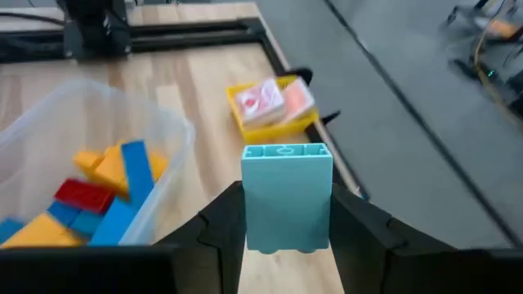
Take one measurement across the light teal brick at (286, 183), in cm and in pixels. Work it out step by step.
Real size ≈ 4.1 cm
Opposite edges: (286, 143), (288, 249)
Size in pixels = √((288 - 286)² + (249 - 143)²) = 106 px
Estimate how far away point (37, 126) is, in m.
0.313
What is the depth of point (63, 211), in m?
0.359
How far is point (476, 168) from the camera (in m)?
1.747
